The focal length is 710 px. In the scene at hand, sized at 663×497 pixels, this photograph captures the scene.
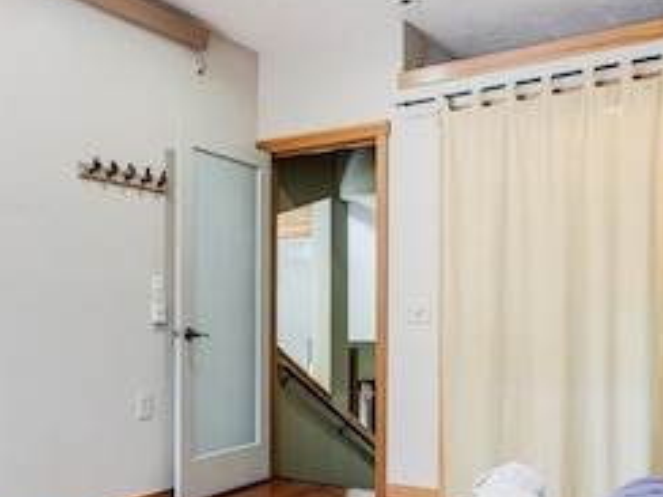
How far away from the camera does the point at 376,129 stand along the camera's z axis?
4.16 metres

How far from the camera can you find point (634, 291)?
3.35 metres

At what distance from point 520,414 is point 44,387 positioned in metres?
2.34

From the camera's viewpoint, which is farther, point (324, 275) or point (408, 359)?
point (324, 275)

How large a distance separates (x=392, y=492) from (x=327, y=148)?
6.86 ft

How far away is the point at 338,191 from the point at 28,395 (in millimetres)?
3608

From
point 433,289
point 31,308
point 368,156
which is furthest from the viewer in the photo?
point 368,156

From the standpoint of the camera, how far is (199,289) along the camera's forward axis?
405 centimetres

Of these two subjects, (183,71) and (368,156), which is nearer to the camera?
(183,71)

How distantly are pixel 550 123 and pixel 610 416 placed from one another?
1496 mm

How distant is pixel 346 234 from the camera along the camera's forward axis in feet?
21.8

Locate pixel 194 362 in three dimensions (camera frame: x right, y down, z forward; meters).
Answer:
(-0.76, 0.66, 3.91)

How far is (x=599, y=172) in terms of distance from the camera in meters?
3.51

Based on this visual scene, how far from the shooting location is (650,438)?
3.22 m

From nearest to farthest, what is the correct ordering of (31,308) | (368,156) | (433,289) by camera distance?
(31,308) → (433,289) → (368,156)

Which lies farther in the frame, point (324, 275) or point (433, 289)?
point (324, 275)

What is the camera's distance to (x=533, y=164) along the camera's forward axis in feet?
12.1

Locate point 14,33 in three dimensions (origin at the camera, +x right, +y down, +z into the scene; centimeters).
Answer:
(-138, -91, 325)

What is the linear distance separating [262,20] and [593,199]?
2045 mm

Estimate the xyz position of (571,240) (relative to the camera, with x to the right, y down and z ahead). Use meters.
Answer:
(1.21, -0.02, 3.55)

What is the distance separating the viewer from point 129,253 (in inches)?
144

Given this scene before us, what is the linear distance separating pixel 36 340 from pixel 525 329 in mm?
2385

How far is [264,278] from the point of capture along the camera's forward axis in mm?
4513
